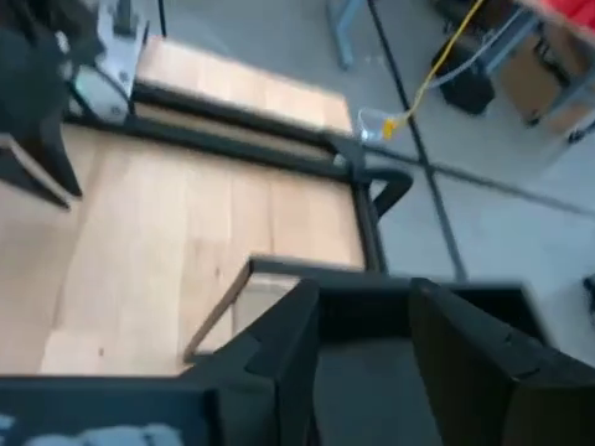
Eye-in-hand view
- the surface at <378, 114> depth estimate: 2346 mm
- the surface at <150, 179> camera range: 418 mm
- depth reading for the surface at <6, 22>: 223 mm
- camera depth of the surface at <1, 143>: 265 mm
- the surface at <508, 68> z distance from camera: 3189 mm
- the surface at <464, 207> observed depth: 2220 mm
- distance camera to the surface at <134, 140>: 435 mm
